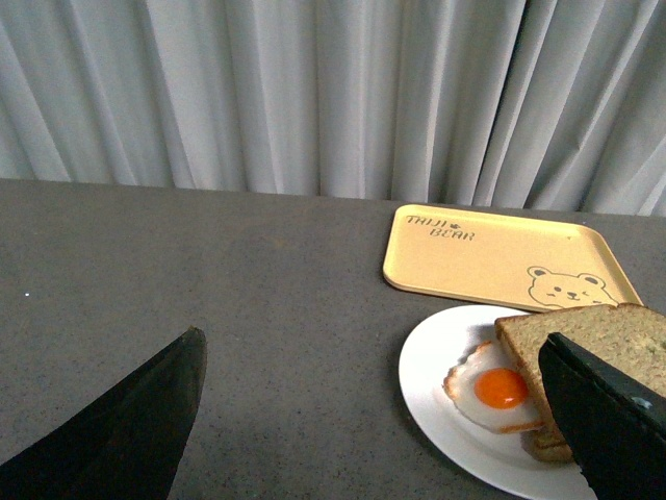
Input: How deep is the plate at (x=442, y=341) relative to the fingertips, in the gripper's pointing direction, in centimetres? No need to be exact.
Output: Approx. 24 centimetres.
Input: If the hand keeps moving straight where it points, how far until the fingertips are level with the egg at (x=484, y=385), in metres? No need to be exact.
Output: Roughly 0.18 metres ahead of the tips.
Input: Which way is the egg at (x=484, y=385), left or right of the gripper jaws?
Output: I'd say right.
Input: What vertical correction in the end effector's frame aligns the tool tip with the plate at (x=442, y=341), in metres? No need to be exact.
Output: The gripper should go 0.21 metres down.
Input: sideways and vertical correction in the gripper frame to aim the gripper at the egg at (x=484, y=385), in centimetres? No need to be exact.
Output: Shift 13 centimetres right and 21 centimetres down.
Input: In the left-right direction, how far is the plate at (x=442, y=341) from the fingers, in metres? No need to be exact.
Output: Best guess: 0.10 metres right.
